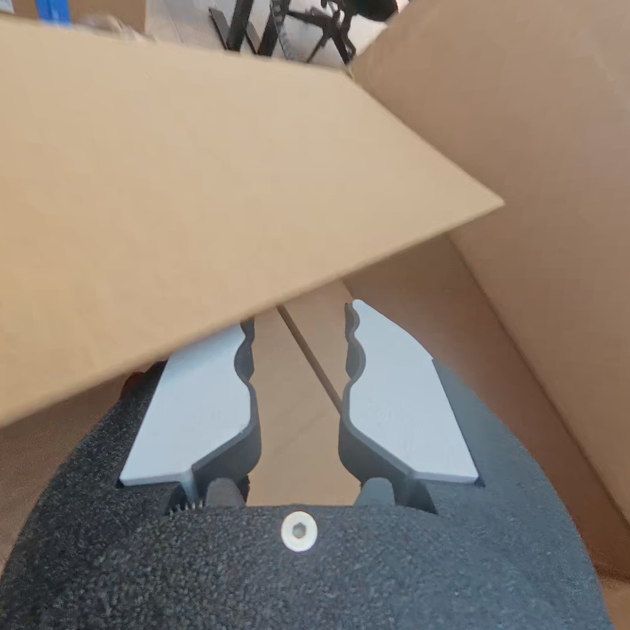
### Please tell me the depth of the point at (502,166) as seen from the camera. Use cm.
approx. 26.7 cm

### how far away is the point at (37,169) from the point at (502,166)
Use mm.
approx. 312 mm

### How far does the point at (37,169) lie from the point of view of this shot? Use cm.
approx. 9.9 cm

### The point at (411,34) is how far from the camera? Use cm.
approx. 28.0 cm

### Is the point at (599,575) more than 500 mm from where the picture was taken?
no

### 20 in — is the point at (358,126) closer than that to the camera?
yes

